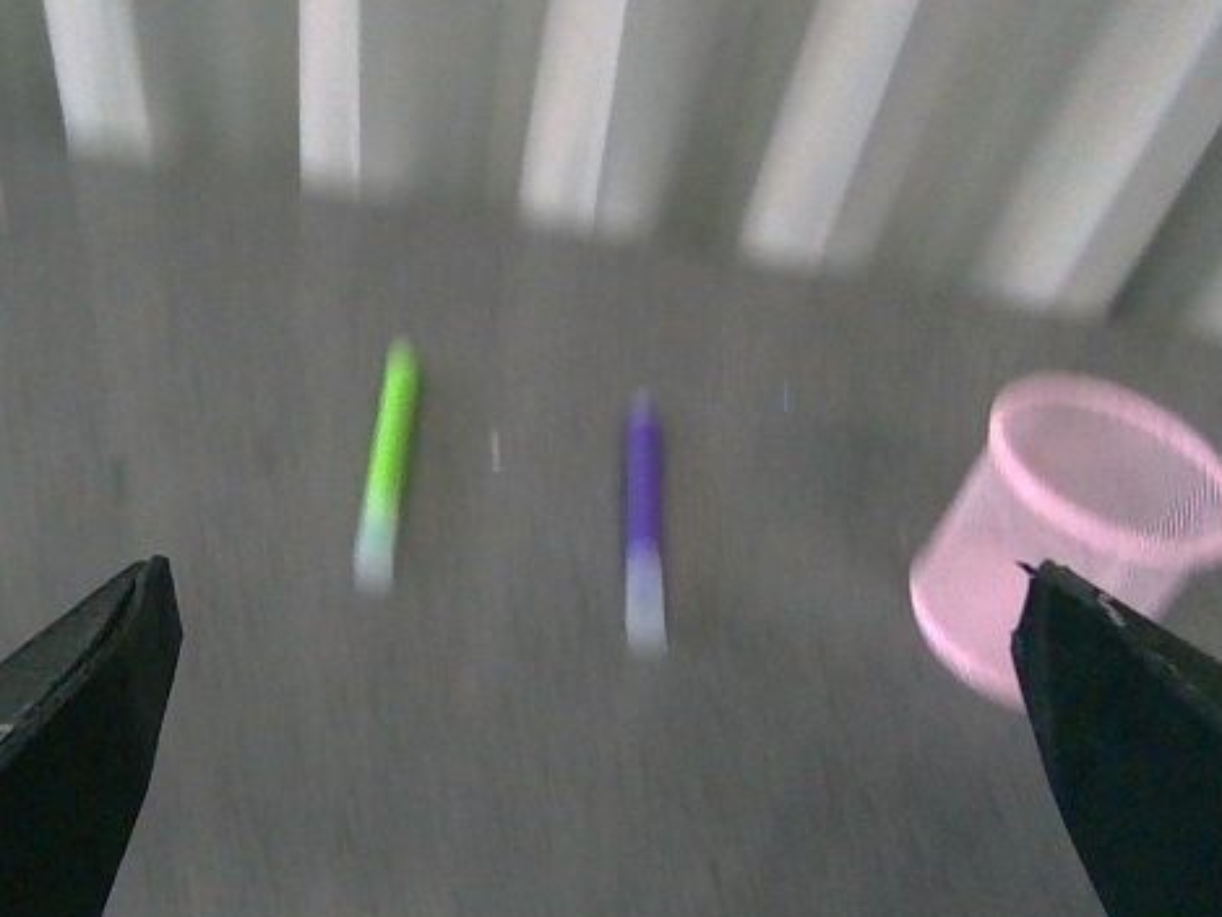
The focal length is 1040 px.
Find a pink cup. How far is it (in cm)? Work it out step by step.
Pixel: (1093, 480)
Edge pixels: (926, 635), (1178, 421)
Span in the image = √((1178 − 926)² + (635 − 421)²) = 331 px
Actual span ≈ 12.9 cm
Distance from the camera = focal length × actual span / span in the image = 1040 × 12.9 / 331 = 40.5 cm
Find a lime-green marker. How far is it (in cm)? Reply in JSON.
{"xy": [392, 446], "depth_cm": 47.3}
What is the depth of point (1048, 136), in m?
0.628
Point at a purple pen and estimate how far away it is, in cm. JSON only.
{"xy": [644, 584], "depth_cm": 43.5}
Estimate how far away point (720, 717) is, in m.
0.391
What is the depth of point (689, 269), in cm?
63.9
